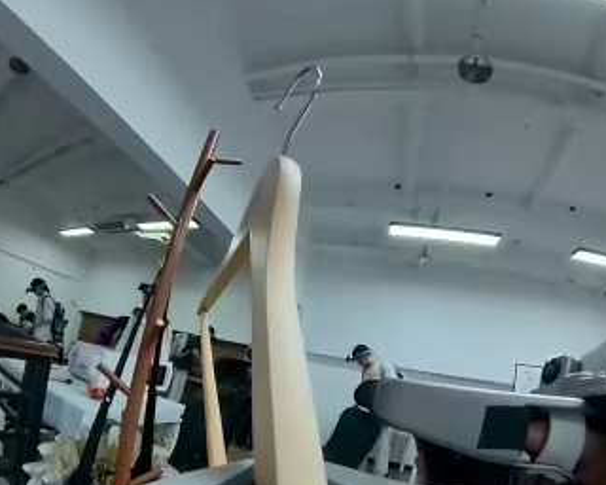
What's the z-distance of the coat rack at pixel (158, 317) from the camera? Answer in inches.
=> Somewhere near 20.9 in.
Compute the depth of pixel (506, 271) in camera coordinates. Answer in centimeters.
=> Estimated at 396.4 cm.
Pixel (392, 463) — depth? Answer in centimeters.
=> About 303.2 cm.
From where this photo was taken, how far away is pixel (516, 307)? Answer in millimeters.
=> I'd say 3724 mm.
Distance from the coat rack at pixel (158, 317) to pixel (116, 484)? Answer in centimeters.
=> ~36.9 cm
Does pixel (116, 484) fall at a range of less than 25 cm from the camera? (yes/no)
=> no
